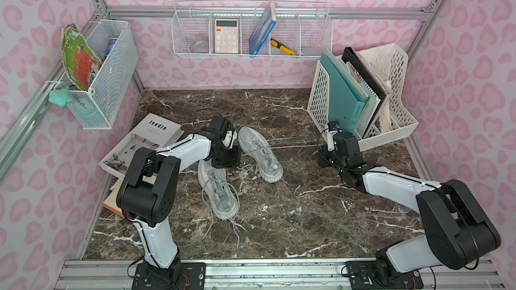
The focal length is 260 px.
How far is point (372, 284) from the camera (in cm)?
73.2
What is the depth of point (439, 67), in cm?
97.8
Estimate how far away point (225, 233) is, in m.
0.830
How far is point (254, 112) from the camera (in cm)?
114.6
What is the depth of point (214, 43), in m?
0.973
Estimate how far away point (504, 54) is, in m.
0.729
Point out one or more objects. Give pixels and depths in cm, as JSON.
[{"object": "white wire side basket", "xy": [98, 107], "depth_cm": 74.5}, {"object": "black clipboard folder", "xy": [350, 55], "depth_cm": 91.0}, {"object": "yellow black utility knife", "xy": [285, 48], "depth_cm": 99.1}, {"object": "blue book in shelf", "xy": [263, 28], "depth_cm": 90.3}, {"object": "clear glass bowl", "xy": [198, 46], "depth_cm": 95.8}, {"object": "white pink calculator", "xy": [226, 31], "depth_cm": 96.4}]
